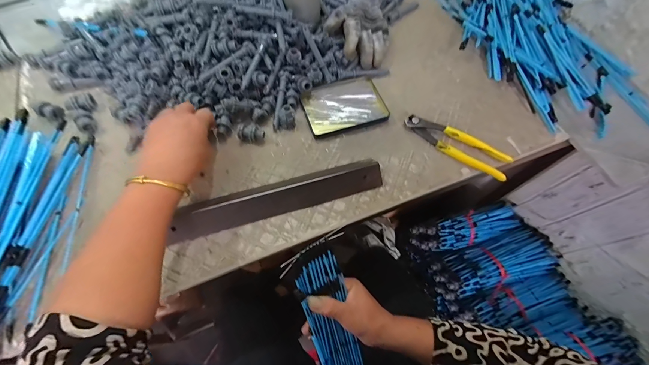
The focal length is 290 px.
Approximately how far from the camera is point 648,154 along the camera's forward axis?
17.12 inches

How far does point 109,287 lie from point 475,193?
3.057 feet

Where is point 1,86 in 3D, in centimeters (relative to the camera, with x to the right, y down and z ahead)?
(-52.1, -15.5, 46.1)

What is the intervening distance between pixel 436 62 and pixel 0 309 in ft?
2.29

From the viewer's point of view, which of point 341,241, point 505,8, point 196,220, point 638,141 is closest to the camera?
point 196,220

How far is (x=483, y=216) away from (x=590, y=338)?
0.33 m

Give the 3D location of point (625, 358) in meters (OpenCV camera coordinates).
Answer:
(0.633, 0.369, 0.601)

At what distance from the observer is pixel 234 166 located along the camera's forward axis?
16.29 inches

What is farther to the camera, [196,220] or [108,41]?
[108,41]

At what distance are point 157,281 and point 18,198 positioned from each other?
0.23 meters

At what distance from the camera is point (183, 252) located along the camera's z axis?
0.36m

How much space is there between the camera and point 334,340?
40.2 centimetres

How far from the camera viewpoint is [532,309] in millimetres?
703

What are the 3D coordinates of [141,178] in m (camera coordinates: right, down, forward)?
(-0.192, -0.004, 0.300)

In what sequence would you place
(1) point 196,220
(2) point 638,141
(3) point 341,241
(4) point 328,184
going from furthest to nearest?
1. (3) point 341,241
2. (2) point 638,141
3. (4) point 328,184
4. (1) point 196,220

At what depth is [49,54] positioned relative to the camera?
18.80 inches

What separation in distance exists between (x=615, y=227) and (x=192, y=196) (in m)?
0.83

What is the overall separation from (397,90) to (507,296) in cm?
60.5

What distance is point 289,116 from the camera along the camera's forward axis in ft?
1.40

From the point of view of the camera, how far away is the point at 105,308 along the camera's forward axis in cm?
21.6

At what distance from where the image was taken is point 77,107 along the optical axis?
434mm

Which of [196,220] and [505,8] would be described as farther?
[505,8]
